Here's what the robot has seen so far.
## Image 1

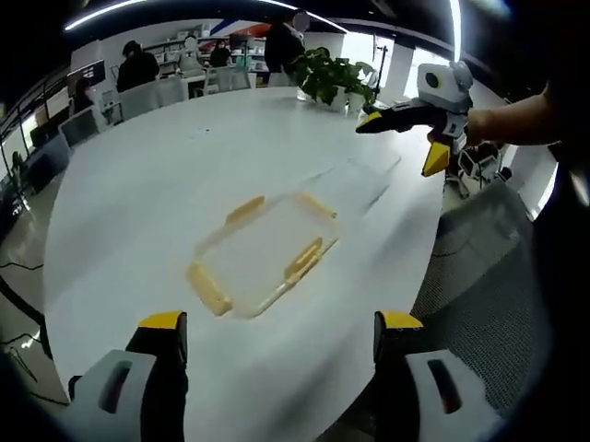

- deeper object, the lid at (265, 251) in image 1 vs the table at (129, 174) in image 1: The table.
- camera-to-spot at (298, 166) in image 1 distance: 37.1 cm.
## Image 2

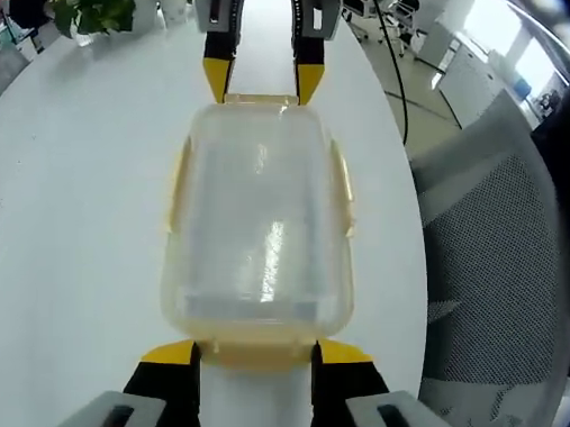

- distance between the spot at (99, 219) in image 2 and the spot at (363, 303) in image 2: 28.0 cm.
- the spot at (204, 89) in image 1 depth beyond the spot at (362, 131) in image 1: 192.9 cm.
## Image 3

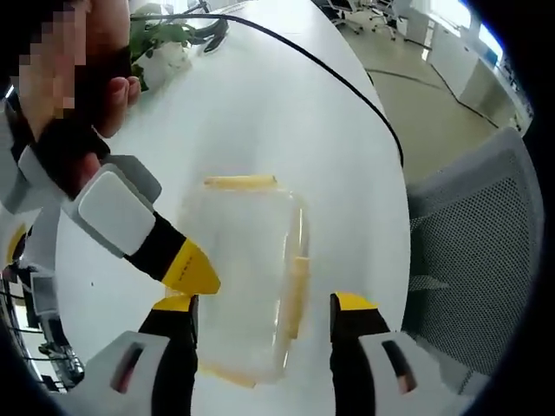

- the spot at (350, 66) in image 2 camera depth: 38.7 cm.
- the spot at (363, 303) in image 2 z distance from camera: 20.3 cm.
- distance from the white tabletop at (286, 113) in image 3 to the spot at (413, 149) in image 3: 118.4 cm.
